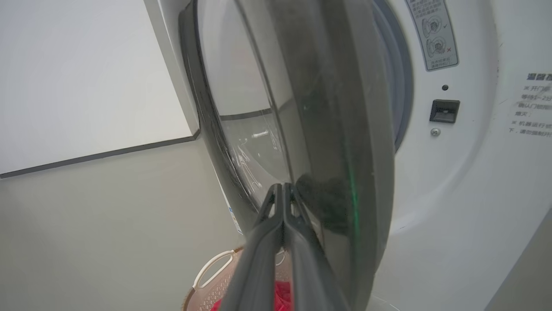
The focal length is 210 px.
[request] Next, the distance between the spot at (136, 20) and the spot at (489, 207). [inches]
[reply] 66.4 in
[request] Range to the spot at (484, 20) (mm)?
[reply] 137 mm
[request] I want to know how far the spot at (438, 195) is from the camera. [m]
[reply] 0.212 m
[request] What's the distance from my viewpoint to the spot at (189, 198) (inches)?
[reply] 36.0 in
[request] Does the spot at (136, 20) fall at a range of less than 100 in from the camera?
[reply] yes
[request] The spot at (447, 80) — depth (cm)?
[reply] 17.5 cm
